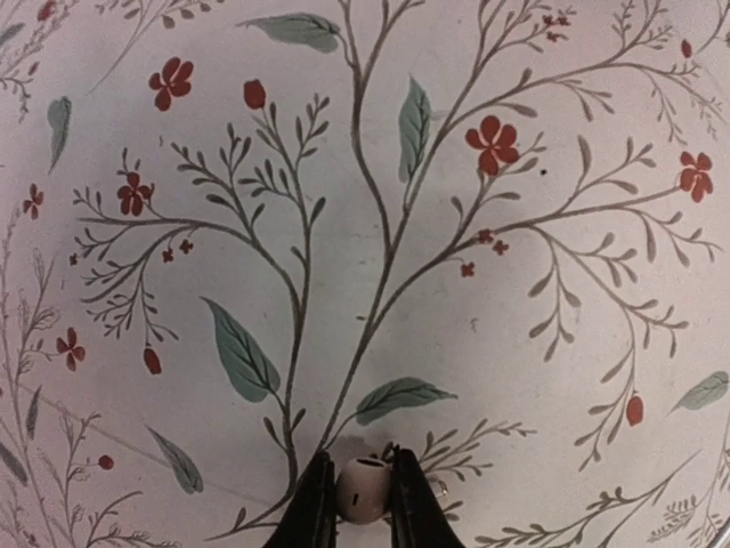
What's the distance to the beige earbud from the camera position?
Answer: Approximately 7.7 centimeters
